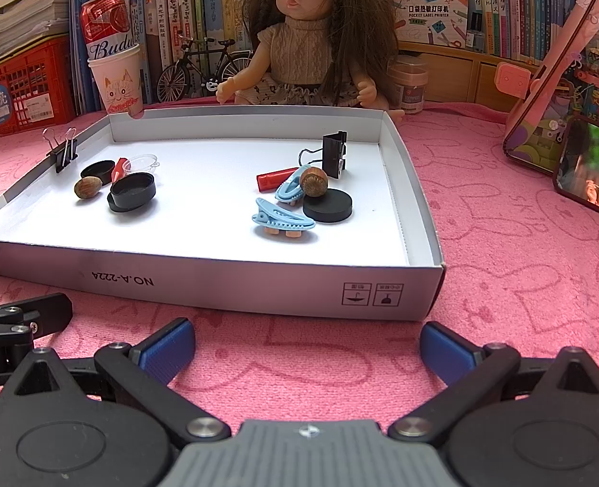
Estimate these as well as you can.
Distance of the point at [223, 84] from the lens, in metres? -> 0.353 metres
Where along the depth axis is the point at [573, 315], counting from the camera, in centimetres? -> 15.9 centimetres
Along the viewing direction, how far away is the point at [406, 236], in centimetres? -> 21.0 centimetres
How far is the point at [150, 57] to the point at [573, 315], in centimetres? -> 59.1 centimetres
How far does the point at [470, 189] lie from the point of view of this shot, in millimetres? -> 271 millimetres
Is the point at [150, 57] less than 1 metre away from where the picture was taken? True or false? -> True
